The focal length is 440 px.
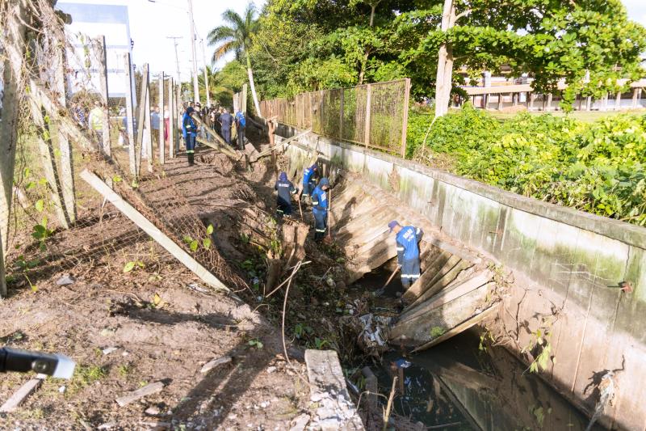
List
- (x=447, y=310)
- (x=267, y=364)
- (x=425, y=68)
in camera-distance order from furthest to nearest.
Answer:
(x=425, y=68), (x=447, y=310), (x=267, y=364)

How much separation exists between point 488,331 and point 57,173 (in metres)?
6.20

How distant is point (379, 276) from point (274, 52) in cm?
2012

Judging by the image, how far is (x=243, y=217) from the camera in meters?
7.49

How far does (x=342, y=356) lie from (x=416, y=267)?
7.61 feet

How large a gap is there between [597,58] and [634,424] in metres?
7.59

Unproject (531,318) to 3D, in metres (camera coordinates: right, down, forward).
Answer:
(2.51, 1.23, 5.29)

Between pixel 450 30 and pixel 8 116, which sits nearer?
pixel 8 116

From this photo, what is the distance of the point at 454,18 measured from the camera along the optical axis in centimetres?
1066

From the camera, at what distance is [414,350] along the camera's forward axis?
6.09 metres

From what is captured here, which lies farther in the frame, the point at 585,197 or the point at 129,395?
the point at 585,197

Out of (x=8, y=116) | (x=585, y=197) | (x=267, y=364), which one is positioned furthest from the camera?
(x=585, y=197)

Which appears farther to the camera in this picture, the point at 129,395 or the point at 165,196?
the point at 165,196

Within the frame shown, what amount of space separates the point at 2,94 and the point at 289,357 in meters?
3.56

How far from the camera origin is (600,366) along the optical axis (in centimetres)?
430

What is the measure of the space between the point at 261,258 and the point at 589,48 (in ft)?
25.8

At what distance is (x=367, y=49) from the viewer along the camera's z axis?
15055 mm

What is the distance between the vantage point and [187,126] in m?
13.2

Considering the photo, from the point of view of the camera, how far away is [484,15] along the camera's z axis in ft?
38.2

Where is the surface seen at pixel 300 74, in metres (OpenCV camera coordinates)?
(-1.00, -6.31, 19.77)

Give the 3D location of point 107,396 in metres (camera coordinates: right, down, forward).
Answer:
(-1.42, 1.20, 2.91)

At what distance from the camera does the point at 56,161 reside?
6234mm

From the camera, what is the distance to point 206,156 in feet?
49.8
